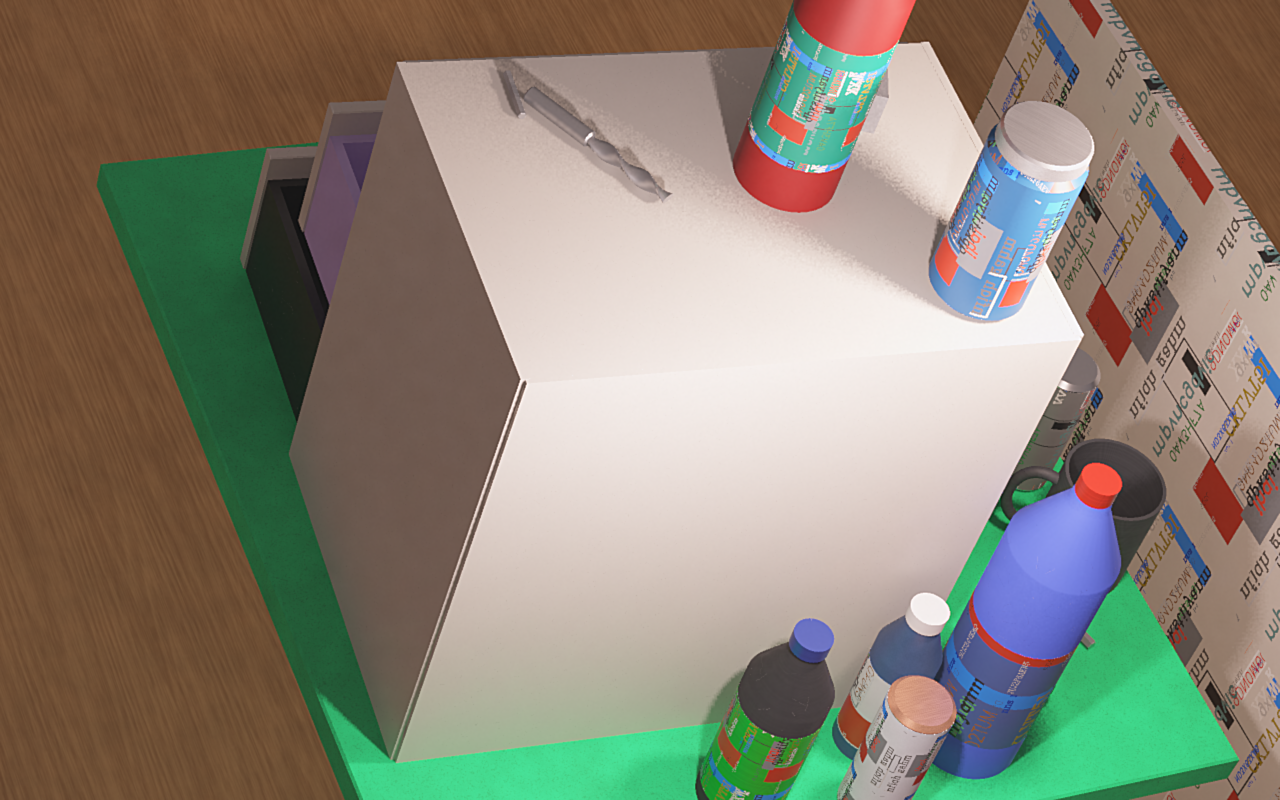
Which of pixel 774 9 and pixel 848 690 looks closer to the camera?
pixel 848 690

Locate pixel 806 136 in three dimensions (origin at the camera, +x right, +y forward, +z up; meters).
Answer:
(0.114, 2.285, 0.180)

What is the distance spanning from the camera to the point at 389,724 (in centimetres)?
246.0

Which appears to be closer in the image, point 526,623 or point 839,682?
point 526,623

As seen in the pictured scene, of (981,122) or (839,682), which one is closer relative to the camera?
(839,682)

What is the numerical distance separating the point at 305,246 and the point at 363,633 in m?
0.388

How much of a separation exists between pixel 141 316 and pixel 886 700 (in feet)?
5.296

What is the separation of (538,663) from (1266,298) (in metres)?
0.804

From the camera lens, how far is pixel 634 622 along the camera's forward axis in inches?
95.32

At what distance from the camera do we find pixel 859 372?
89.45 inches

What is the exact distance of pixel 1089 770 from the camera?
103.59 inches

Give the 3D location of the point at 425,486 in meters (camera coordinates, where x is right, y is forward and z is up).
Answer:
(-0.150, 2.348, -0.061)

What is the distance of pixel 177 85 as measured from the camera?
4.118 metres

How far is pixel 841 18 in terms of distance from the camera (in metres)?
2.211

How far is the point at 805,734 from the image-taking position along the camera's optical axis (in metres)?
2.422

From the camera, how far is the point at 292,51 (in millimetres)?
4213

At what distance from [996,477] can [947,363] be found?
0.161 meters

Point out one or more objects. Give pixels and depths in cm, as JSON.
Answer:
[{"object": "jar", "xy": [1011, 210], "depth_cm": 223.2}]
